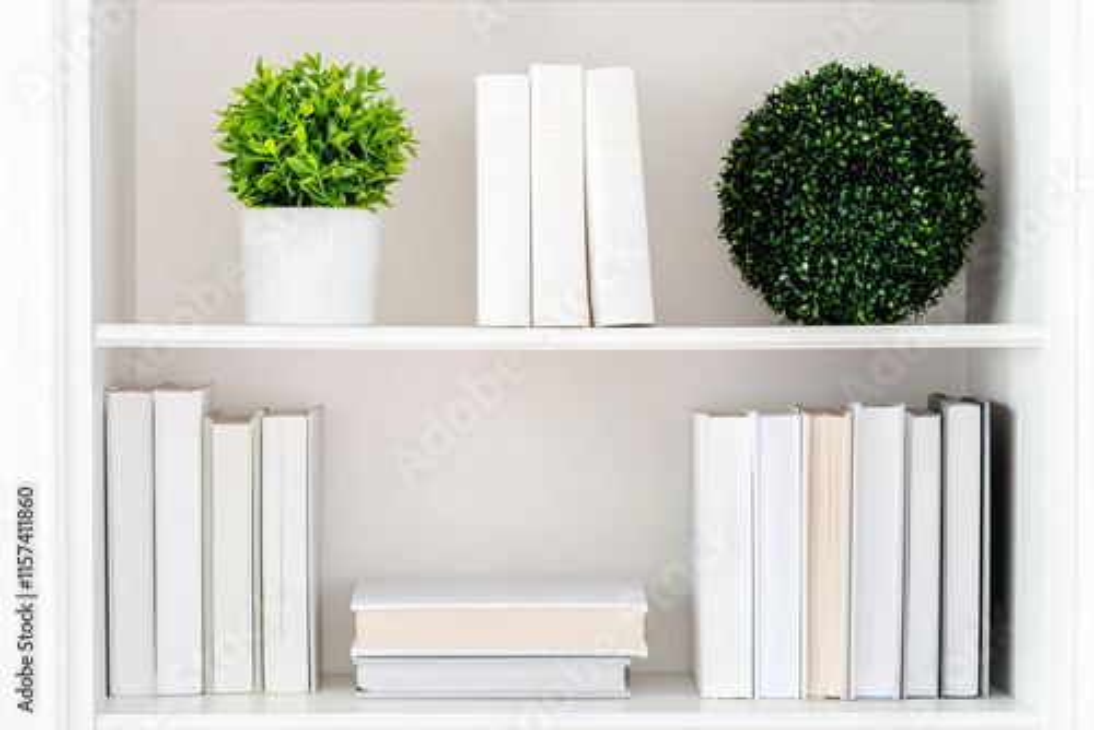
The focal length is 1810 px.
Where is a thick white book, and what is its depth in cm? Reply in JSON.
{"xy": [178, 538], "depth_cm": 141.2}
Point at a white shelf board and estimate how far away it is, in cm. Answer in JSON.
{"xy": [567, 337], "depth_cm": 137.6}
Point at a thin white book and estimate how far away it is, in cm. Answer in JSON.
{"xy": [130, 540], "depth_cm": 140.6}
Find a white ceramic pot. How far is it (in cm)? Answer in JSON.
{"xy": [309, 265], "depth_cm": 136.9}
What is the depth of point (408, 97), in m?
1.533
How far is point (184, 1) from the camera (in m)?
1.525
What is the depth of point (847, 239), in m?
1.367
